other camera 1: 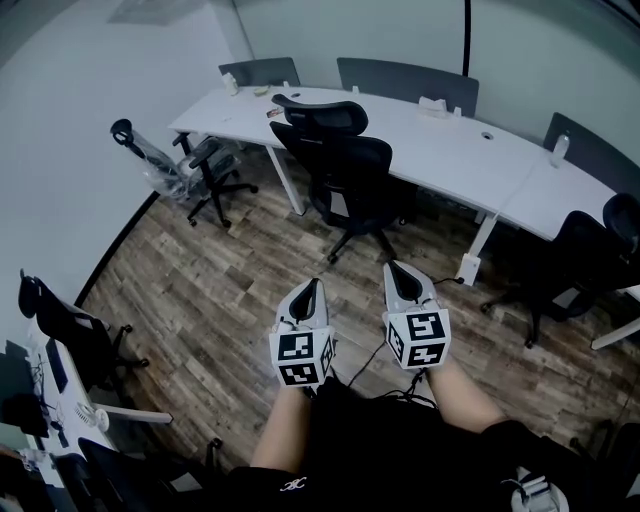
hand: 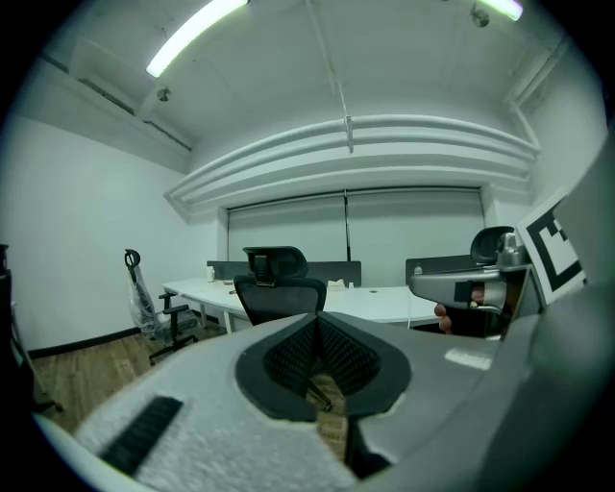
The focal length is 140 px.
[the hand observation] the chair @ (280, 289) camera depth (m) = 0.65
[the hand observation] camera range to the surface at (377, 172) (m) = 1.28
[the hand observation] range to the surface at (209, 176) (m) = 1.46
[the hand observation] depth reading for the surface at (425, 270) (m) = 1.01
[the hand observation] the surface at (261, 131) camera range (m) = 1.59
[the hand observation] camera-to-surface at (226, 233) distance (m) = 1.96
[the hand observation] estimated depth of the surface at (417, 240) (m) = 1.30
